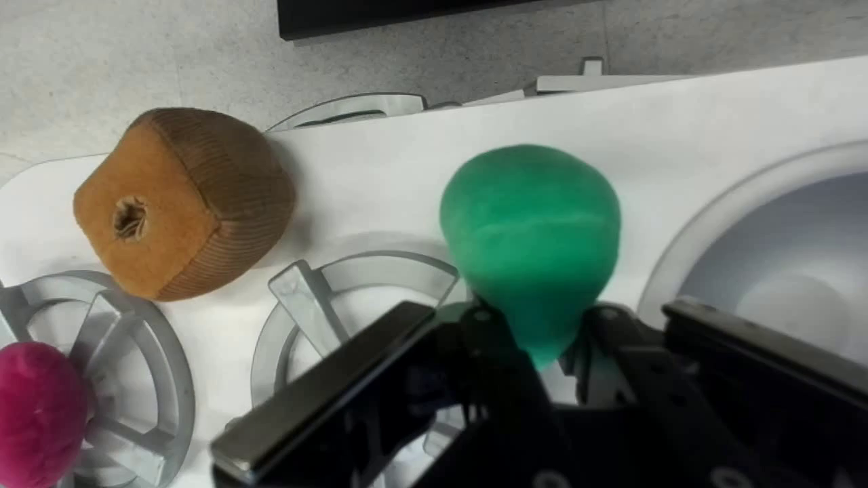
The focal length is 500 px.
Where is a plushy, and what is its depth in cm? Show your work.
Position in the image: (532, 231)
Endpoints: (473, 292), (607, 180)
Apparent size = √((607 − 473)² + (292 − 180)²) = 175 px
Actual size ≈ 4.9 cm
Distance = focal length × actual size ÷ apparent size = 500 × 4.9 ÷ 175 = 14.0 cm
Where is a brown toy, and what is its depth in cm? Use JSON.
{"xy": [183, 196], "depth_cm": 18.4}
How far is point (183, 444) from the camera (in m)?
0.253
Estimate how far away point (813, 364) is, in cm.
10.6
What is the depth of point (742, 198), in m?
0.197
